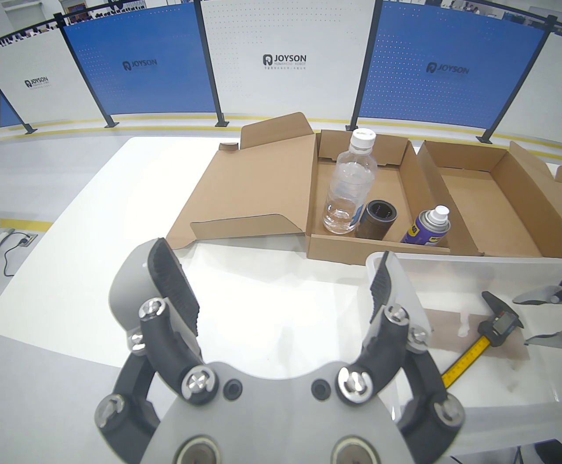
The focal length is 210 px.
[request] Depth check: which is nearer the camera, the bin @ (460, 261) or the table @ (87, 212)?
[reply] bin
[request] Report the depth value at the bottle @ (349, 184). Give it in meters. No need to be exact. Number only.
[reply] 0.30
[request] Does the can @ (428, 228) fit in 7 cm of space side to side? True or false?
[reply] true
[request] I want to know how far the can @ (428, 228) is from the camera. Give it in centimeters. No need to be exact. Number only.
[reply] 29
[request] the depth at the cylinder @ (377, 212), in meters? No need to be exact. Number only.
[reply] 0.36
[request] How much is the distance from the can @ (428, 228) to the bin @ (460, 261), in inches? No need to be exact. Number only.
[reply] 2
